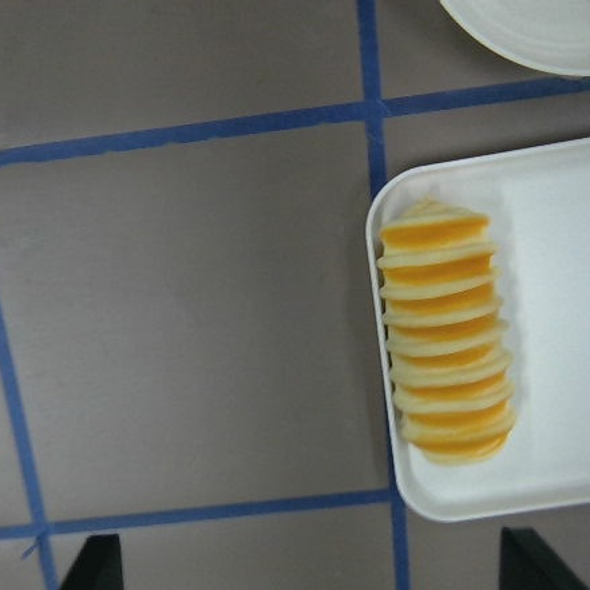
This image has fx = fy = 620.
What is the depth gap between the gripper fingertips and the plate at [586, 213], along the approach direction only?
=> 210 mm.
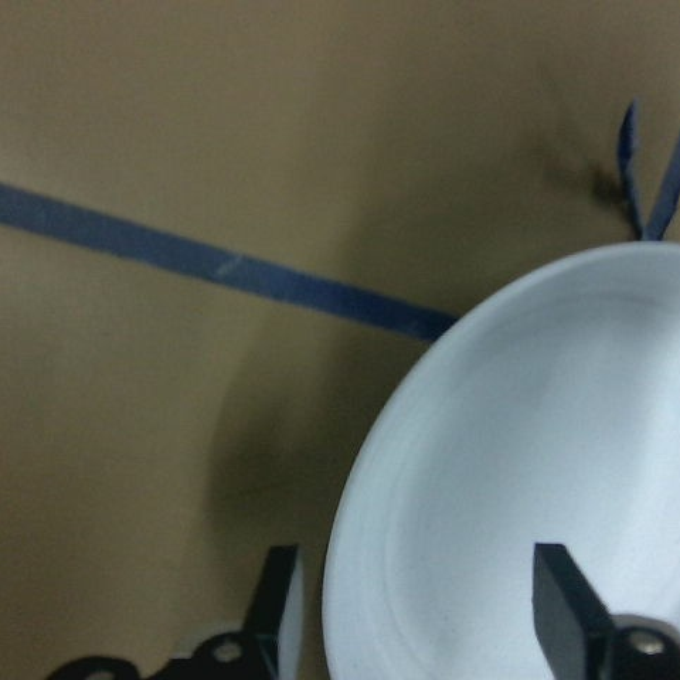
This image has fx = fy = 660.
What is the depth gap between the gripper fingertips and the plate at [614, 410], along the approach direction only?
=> 79 mm.
